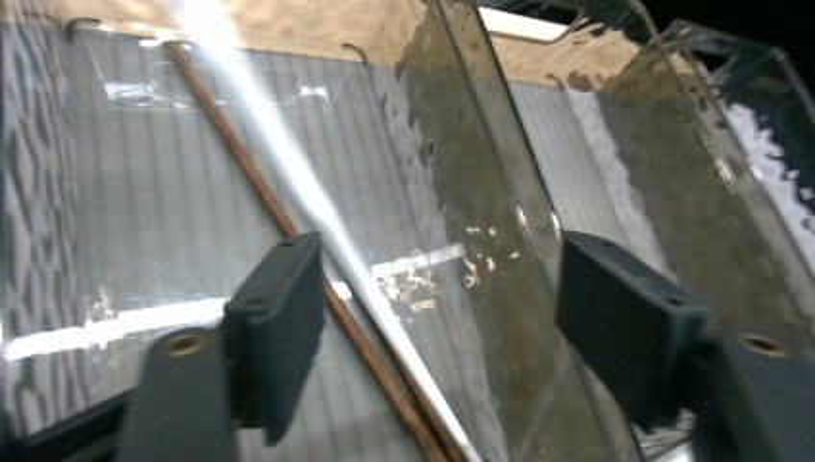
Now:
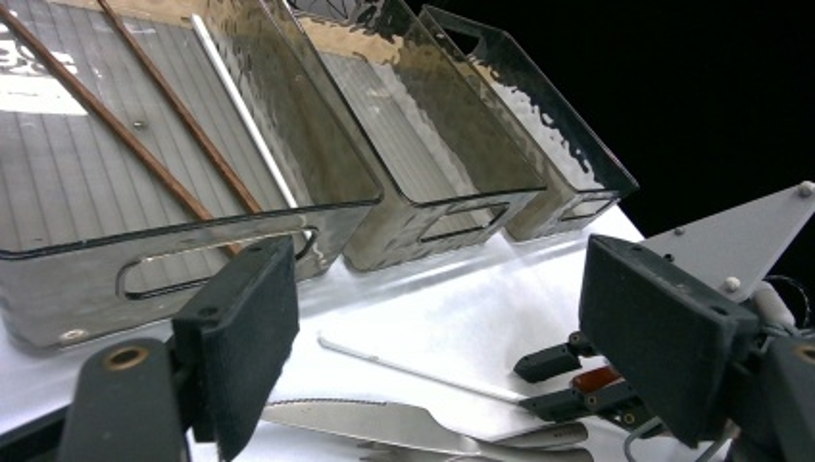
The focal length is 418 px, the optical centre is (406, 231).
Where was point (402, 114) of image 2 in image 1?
[601, 184]
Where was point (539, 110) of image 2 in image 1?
[795, 178]
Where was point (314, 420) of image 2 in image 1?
out of view
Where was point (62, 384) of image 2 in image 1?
out of view
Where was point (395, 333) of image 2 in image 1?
out of view
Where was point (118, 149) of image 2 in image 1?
hidden
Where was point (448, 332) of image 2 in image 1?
out of view
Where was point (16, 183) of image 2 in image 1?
[127, 380]
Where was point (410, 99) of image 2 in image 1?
[617, 160]
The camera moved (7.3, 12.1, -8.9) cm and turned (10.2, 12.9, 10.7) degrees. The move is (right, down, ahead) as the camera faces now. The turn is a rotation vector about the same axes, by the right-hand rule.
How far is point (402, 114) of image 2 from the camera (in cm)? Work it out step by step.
In image 1: (601, 184)
Lens distortion: small
Without the rotation = (601, 184) rotated by (-10.2, -12.9, -10.7) degrees = (490, 235)
Disparity in y = 235 - 114 = 121 px
Pixels from centre = 235 - 231 = 4 px
Depth = (focal length * move down - pixels from centre * move ahead) / disparity = (418 * 12.1 - 4 * (-8.9)) / 121 = (5057.8 - (-35.6)) / 121 = 5093.4 / 121 = 42.1 cm
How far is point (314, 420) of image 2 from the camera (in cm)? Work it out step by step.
In image 1: out of view, so can't triangulate
Depth ~ 18.9 cm
